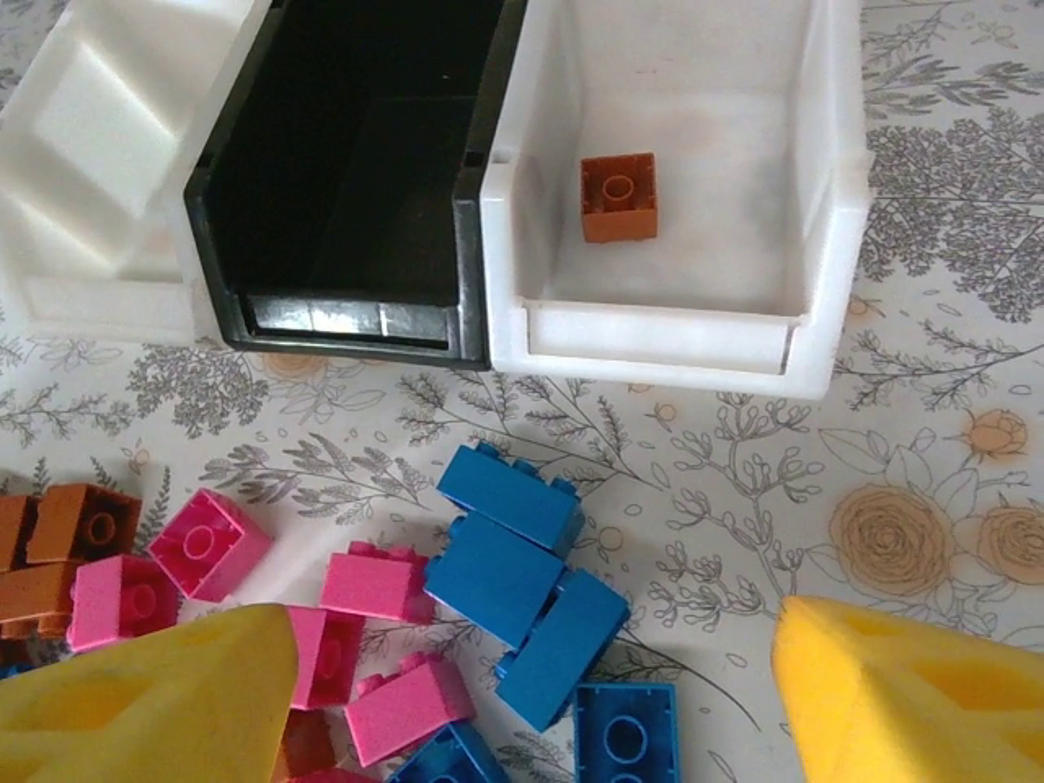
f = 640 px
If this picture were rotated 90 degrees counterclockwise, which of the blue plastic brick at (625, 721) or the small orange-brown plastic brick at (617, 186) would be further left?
the small orange-brown plastic brick
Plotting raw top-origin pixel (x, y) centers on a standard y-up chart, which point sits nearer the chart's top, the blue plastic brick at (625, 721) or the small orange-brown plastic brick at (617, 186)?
the blue plastic brick
